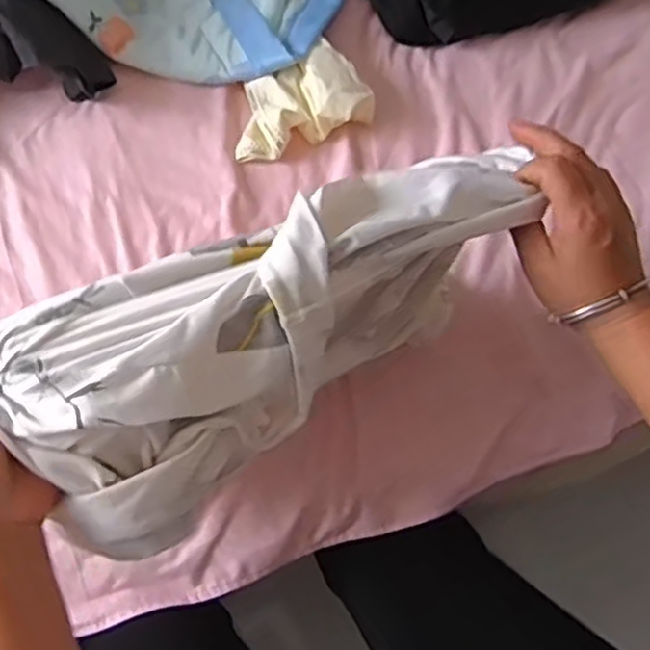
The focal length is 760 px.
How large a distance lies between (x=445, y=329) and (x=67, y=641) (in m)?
0.379

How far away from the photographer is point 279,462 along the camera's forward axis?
2.031 ft

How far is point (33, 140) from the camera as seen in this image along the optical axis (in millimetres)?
699

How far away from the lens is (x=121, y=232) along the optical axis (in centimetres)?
67.3

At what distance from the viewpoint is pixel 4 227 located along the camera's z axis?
666mm

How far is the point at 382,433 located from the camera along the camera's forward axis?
2.092 ft

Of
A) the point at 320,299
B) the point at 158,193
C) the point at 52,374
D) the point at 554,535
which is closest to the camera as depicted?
the point at 52,374

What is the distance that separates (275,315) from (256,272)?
0.089 feet

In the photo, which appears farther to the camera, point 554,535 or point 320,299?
point 554,535

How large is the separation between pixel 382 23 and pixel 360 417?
0.428m

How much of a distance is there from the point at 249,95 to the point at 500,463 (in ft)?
1.354

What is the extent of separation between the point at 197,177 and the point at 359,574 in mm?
388

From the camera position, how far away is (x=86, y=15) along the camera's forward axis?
2.295 ft

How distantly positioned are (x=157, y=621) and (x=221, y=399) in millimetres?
297

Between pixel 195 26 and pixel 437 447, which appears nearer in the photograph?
pixel 437 447

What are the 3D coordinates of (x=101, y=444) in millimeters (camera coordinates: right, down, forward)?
(-129, 69, 425)

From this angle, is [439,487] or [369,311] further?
[439,487]

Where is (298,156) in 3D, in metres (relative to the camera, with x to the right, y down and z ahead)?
(-0.027, -0.162, 0.732)

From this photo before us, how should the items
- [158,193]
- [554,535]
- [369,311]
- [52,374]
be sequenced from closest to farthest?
[52,374], [369,311], [158,193], [554,535]

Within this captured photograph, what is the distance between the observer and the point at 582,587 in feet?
2.747

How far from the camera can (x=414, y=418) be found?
2.101ft

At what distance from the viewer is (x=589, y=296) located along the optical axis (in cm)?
49.4

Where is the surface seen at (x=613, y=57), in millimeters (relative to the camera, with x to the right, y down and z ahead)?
(291, -271, 797)
